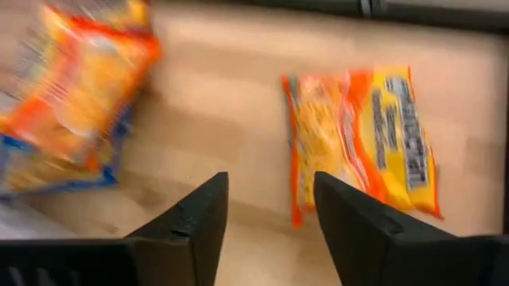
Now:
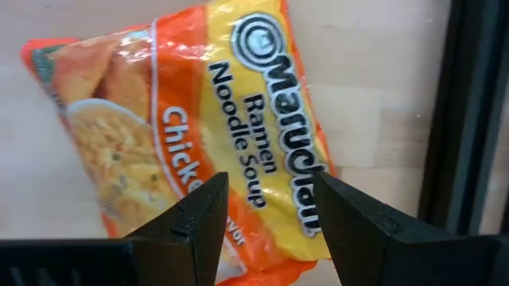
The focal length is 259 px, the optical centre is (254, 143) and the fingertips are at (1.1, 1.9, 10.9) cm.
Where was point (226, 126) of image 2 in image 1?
[373, 116]
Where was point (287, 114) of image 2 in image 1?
[407, 114]
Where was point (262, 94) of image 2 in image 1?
[395, 103]
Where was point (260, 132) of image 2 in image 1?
[391, 122]
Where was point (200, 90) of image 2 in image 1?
[363, 99]
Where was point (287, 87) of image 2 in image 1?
[408, 103]
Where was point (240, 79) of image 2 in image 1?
[385, 96]
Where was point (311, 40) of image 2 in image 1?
[423, 92]
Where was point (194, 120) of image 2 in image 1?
[358, 110]
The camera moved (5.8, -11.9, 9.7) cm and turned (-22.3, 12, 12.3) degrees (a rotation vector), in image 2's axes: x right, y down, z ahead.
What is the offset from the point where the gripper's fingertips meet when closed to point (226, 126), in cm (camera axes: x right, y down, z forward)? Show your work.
In image 1: (373, 116)
Lens distortion: small
With the camera's turn undone = (373, 116) rotated by (22.3, -12, -12.3) degrees = (304, -12)
Shift in y = -12 - 126 = -138 px
Pixels from centre = -12 - 143 = -155 px
Depth = (focal length × move down - pixels from centre × move ahead) / shift = (259 × (-11.9) - (-155) × 9.7) / (-138) = (-3082.1 - (-1503.5)) / (-138) = -1578.6 / (-138) = 11.4 cm
Right of the camera = (x - centre x) × depth / focal length = (226 - 254) × 11.4 / 259 = -1.2 cm
Down from the camera = (y - centre y) × depth / focal length = (126 - 143) × 11.4 / 259 = -0.7 cm
From the fingertips = (right, down, depth) - fingertips = (-1.2, -0.7, 11.4) - (1.1, 1.9, 10.9) = (-2.3, -2.6, 0.5) cm
Between the fingers? no
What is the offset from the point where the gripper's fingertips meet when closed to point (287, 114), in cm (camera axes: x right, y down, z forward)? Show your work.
In image 1: (407, 114)
Lens distortion: small
With the camera's turn undone = (407, 114) rotated by (22.3, -12, -12.3) degrees = (336, -19)
Shift in y = -19 - 114 = -133 px
Pixels from centre = -19 - 143 = -162 px
Depth = (focal length × move down - pixels from centre × move ahead) / shift = (259 × (-11.9) - (-162) × 9.7) / (-133) = (-3082.1 - (-1571.4)) / (-133) = -1510.7 / (-133) = 11.4 cm
Right of the camera = (x - centre x) × depth / focal length = (287 - 254) × 11.4 / 259 = 1.5 cm
Down from the camera = (y - centre y) × depth / focal length = (114 - 143) × 11.4 / 259 = -1.3 cm
From the fingertips = (right, down, depth) - fingertips = (1.5, -1.3, 11.4) - (1.1, 1.9, 10.9) = (0.4, -3.2, 0.5) cm
Between the fingers? no
